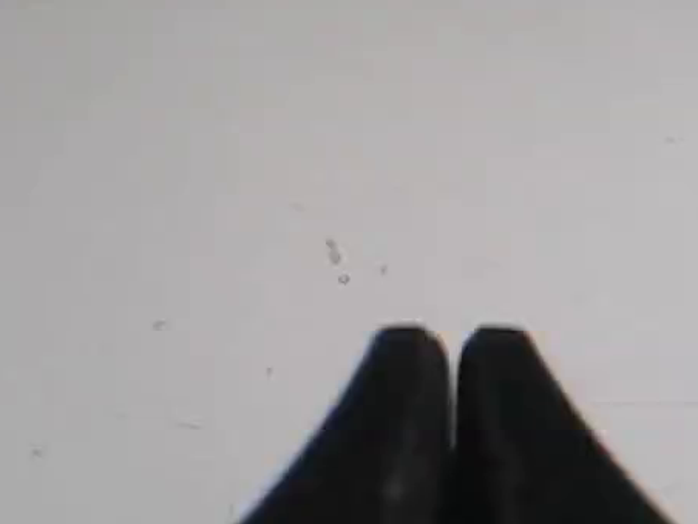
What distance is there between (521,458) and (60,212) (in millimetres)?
350

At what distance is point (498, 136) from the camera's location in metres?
0.460

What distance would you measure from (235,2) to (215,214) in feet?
0.430

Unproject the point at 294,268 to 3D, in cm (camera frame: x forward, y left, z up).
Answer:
(40.8, 1.6, -0.2)

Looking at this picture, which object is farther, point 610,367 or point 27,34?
point 27,34

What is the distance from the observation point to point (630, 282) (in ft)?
1.321

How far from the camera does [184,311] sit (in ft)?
1.296

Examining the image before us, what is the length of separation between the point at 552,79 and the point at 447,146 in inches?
2.24

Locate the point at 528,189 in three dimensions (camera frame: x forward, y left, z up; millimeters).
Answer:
(437, -56, 22)

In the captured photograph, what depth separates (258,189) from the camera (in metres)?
0.437

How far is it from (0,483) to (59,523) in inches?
0.79

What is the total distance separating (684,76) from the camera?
48.8cm

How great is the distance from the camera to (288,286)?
1.321 ft

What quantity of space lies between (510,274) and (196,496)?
11.4 cm

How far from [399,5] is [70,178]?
0.152m

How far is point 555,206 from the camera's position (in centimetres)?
43.0

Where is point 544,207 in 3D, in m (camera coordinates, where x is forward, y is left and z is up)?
(0.430, -0.060, 0.016)

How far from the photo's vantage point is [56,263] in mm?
411

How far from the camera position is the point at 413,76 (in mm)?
488
